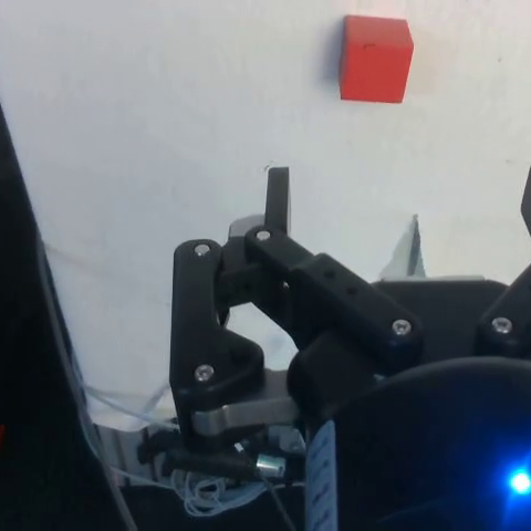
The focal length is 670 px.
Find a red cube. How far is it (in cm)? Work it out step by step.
Pixel: (375, 58)
Opposite edges: (340, 57), (410, 62)
Apparent size = √((410 - 340)² + (62 - 57)²) = 70 px
True size ≈ 5.6 cm
Depth = focal length × true size / apparent size = 670 × 5.6 / 70 = 53.6 cm
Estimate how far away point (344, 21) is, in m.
0.54
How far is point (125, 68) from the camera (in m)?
0.57
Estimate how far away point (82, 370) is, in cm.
82.1
